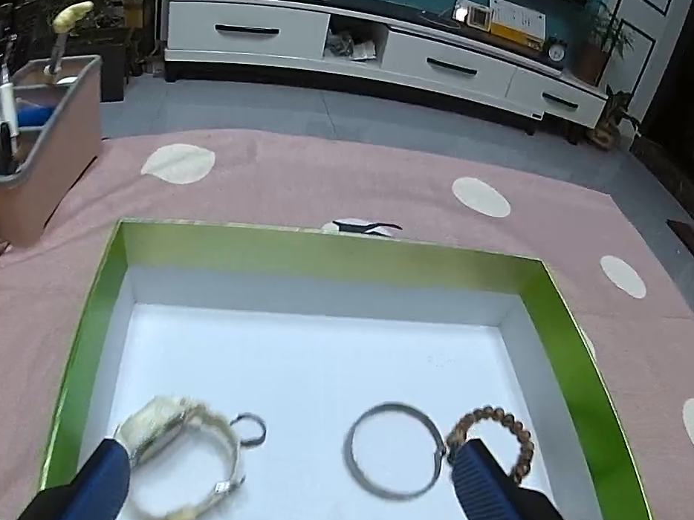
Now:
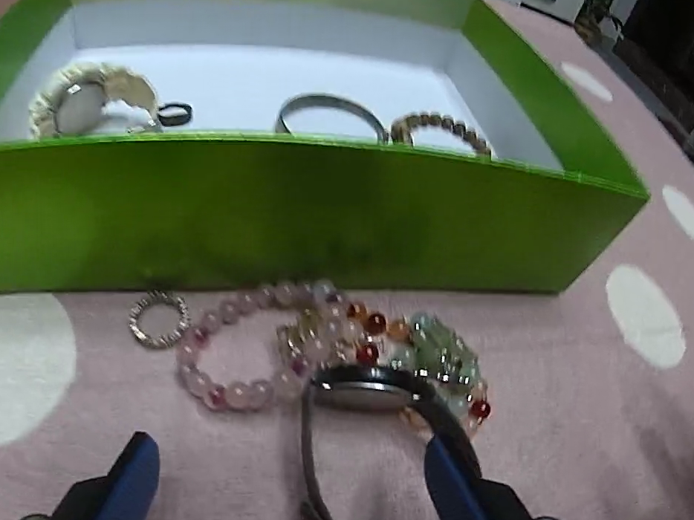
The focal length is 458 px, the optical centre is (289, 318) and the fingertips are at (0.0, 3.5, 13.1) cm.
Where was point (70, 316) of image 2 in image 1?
out of view
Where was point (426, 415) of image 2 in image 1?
out of view
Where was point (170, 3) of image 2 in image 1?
[236, 276]
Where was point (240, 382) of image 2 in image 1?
out of view
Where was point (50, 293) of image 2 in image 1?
out of view
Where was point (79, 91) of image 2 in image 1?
[163, 433]
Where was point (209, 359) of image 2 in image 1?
out of view
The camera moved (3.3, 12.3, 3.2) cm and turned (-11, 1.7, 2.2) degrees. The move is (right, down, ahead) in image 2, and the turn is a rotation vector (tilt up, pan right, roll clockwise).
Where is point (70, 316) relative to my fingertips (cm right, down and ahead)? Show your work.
Same point in image 1: out of view, so can't triangulate
Depth ~ 15.8 cm
Right of the camera ~ -8.2 cm
Down from the camera ~ -0.1 cm
Offset = (right, down, depth) - fingertips = (-8.2, -0.1, 15.8) - (0.0, 3.5, 13.1) = (-8.2, -3.6, 2.7) cm
Between the fingers? no
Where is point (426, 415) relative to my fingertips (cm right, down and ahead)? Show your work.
Same point in image 1: out of view, so can't triangulate
Depth ~ 14.2 cm
Right of the camera ~ 4.5 cm
Down from the camera ~ 3.2 cm
Offset = (right, down, depth) - fingertips = (4.5, 3.2, 14.2) - (0.0, 3.5, 13.1) = (4.5, -0.3, 1.1) cm
Between the fingers? maybe
